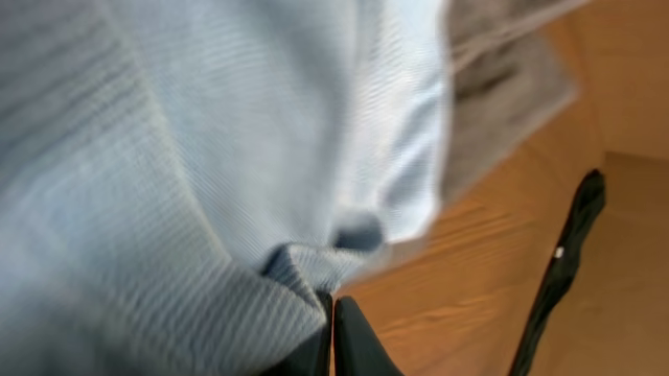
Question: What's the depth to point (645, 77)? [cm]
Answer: 49.8 centimeters

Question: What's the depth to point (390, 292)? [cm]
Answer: 27.0 centimeters

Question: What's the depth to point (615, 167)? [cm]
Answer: 97.6 centimeters

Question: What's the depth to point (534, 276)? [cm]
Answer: 67.9 centimeters

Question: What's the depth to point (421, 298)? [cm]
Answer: 31.7 centimeters

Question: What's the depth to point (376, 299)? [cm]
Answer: 25.8 centimeters

